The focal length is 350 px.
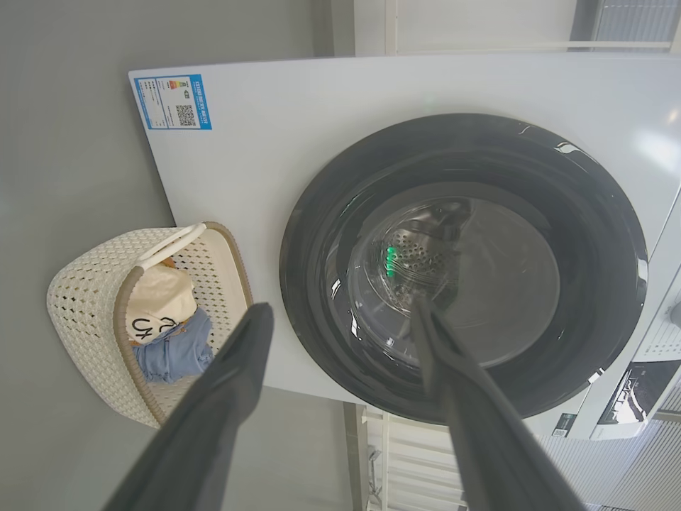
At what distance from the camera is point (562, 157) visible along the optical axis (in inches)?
13.11

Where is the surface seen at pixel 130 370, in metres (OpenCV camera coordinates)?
(-0.217, 0.119, 0.367)

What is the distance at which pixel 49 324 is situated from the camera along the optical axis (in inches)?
15.75

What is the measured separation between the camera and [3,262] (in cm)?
34.8

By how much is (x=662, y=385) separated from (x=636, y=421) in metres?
0.09

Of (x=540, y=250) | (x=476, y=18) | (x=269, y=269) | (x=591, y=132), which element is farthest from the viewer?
(x=476, y=18)

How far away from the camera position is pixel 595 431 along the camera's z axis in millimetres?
557

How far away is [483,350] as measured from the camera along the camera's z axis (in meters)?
0.53

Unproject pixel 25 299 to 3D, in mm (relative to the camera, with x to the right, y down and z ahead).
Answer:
(-336, 47, 373)

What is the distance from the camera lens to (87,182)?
16.79 inches

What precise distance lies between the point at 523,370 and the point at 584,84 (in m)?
0.37

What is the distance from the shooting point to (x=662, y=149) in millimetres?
334

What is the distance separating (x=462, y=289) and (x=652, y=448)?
196.3 cm

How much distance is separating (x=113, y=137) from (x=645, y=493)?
2782mm

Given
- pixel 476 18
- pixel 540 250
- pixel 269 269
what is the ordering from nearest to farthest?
pixel 540 250 → pixel 269 269 → pixel 476 18

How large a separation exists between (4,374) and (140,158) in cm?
30.3

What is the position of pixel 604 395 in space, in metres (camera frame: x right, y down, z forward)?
(0.403, 0.215, 0.513)

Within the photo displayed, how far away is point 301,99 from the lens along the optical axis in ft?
1.31

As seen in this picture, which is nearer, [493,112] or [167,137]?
[493,112]

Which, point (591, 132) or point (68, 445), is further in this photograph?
point (68, 445)

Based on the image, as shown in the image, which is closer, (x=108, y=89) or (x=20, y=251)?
(x=20, y=251)

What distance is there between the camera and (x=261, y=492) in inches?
39.08

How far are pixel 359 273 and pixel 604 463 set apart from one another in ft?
6.89
